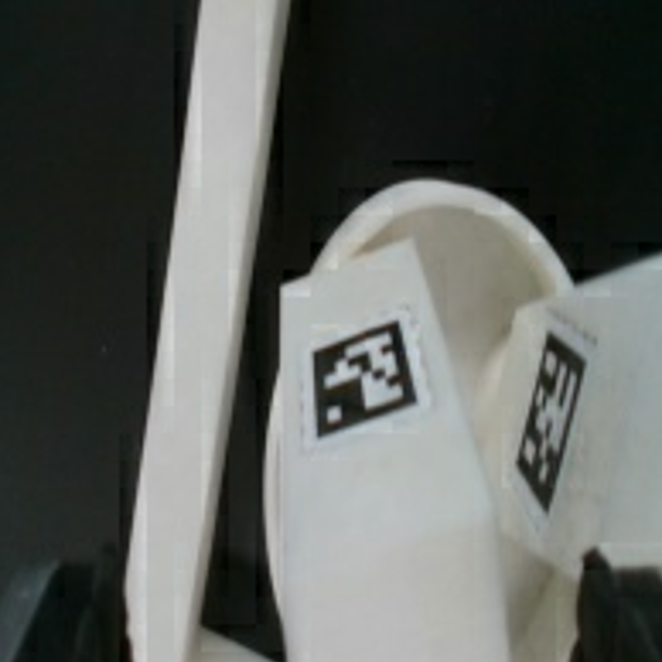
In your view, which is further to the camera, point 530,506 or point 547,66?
point 547,66

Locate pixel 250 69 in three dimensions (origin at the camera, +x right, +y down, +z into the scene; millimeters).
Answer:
(-22, -40, 146)

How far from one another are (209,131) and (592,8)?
12.1 cm

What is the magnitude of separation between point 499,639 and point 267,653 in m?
0.126

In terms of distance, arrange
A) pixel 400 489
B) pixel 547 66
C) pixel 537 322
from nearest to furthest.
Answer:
pixel 400 489, pixel 537 322, pixel 547 66

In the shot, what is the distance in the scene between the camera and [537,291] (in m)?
0.169

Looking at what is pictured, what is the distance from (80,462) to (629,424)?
0.557 ft

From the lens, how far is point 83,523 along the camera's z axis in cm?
19.1

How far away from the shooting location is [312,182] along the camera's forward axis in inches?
7.05

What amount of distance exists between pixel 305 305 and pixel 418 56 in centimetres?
7.1

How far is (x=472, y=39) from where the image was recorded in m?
0.174

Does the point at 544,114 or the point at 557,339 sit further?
the point at 544,114

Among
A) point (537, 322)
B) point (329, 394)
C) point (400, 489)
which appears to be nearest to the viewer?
point (400, 489)

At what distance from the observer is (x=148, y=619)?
16.2 centimetres

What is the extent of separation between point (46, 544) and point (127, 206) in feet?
0.249

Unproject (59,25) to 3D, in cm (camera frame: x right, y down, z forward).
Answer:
(-8.9, -5.6, 17.5)

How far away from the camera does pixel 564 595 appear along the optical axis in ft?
0.593

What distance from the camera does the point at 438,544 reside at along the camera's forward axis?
0.085 metres

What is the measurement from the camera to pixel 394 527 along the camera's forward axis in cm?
8.5

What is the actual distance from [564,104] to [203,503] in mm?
134

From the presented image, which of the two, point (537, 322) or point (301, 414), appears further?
point (537, 322)

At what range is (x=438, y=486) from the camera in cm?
8.9

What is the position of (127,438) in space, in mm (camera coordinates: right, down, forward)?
(-71, 21, 188)
